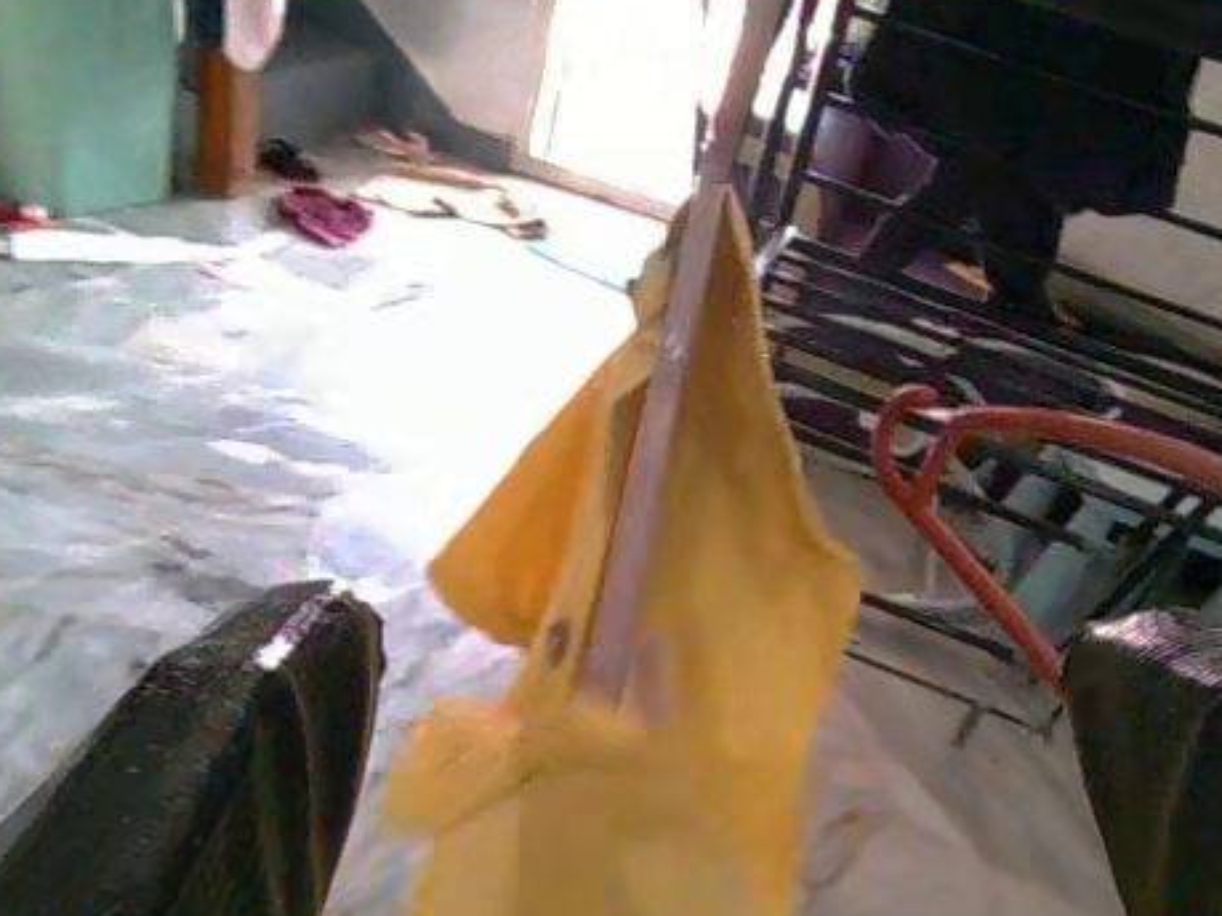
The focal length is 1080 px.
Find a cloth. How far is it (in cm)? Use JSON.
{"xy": [1098, 155], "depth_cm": 91.6}
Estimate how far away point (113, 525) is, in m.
1.283
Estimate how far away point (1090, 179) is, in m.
0.928
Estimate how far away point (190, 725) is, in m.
0.070
